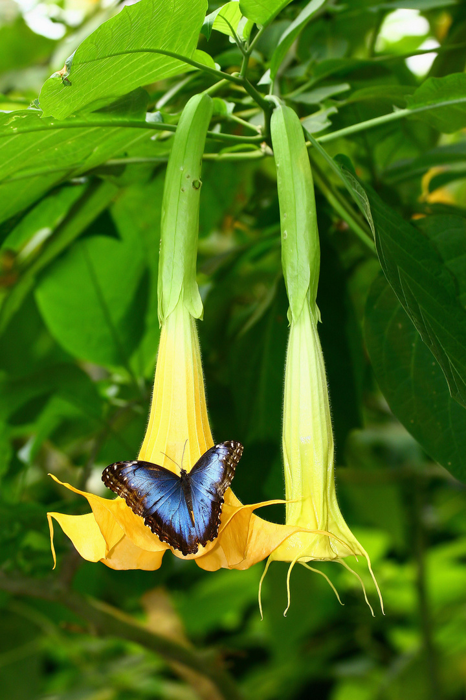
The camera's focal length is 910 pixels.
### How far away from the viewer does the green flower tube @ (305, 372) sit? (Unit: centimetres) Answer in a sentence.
The estimated depth of the green flower tube @ (305, 372) from the camera is 47.9 centimetres.

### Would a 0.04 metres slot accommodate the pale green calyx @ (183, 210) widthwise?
Yes.

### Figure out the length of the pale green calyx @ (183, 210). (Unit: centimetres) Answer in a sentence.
Measured end to end, the pale green calyx @ (183, 210) is approximately 12.6 centimetres.

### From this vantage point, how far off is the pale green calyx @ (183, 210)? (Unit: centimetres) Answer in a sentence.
From the lens, the pale green calyx @ (183, 210) is about 49.7 centimetres away.

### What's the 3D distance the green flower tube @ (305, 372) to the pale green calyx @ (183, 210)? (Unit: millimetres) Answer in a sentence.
Taking depth into account, the green flower tube @ (305, 372) and the pale green calyx @ (183, 210) are 110 millimetres apart.

